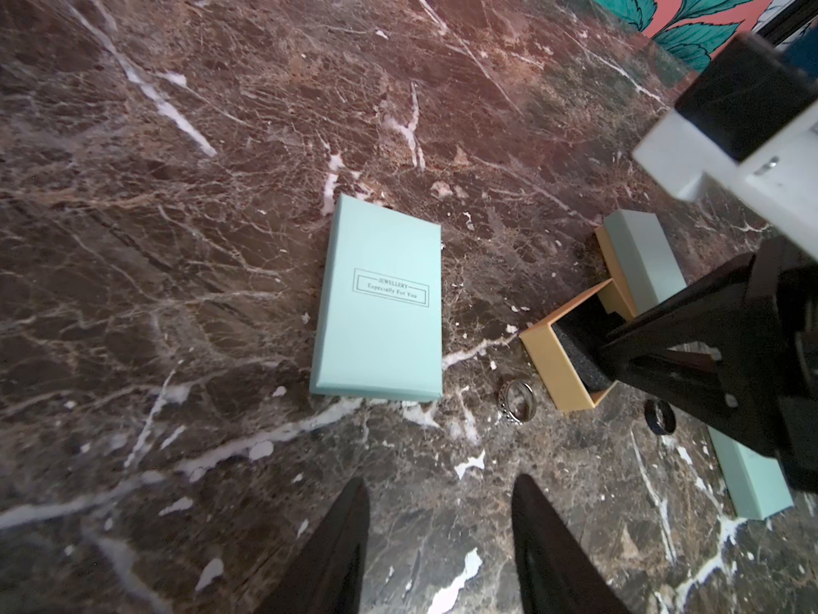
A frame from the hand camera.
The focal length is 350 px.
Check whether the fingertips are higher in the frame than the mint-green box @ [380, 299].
No
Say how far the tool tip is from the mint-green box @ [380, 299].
Approximately 7.5 cm
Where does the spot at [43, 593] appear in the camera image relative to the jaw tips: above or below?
Below
